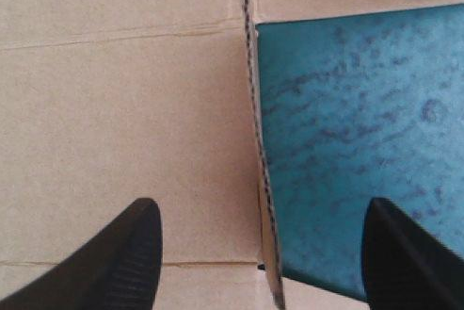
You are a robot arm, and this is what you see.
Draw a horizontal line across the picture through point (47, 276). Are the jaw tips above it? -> Yes.
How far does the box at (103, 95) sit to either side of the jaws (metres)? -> Left by 0.070 metres.
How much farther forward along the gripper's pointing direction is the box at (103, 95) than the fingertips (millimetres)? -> 95 millimetres.
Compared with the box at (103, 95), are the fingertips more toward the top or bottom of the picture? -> Bottom.
